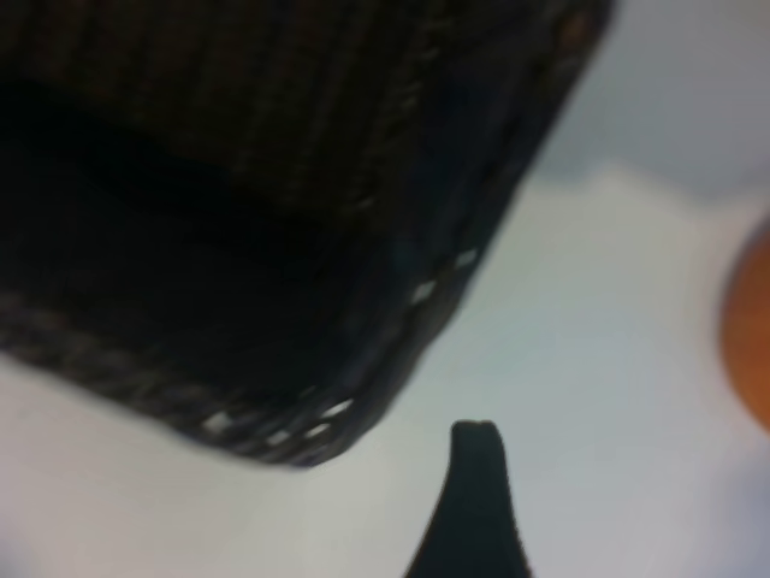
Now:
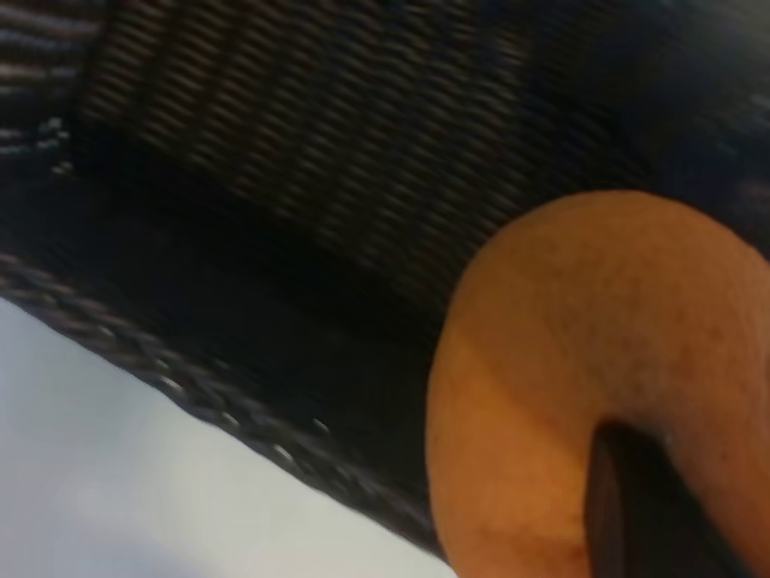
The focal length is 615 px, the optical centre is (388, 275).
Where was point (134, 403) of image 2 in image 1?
out of view
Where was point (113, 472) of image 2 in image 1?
out of view
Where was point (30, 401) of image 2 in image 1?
out of view
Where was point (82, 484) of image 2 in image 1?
out of view
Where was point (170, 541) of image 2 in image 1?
out of view
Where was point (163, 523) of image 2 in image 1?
out of view
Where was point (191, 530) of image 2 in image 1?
out of view
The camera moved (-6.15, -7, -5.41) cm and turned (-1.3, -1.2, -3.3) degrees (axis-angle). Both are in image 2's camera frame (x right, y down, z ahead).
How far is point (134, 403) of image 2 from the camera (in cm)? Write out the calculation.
Match in image 1: out of view, so can't triangulate
Depth by eye ≈ 33.7 cm
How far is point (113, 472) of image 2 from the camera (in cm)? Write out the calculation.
Match in image 1: out of view, so can't triangulate
Depth by eye ≈ 34.0 cm
